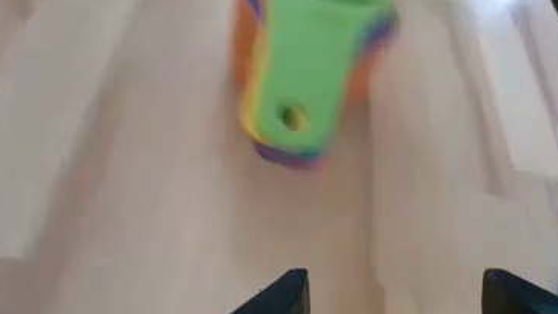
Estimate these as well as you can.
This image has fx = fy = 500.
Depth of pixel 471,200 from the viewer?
Roughly 26.6 cm.
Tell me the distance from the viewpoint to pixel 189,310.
Roughly 19.6 cm.
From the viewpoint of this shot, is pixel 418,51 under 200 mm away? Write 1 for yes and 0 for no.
0
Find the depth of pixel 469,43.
Roughly 37.2 cm.
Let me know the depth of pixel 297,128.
Roughly 19.9 cm.
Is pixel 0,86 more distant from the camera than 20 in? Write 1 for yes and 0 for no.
0
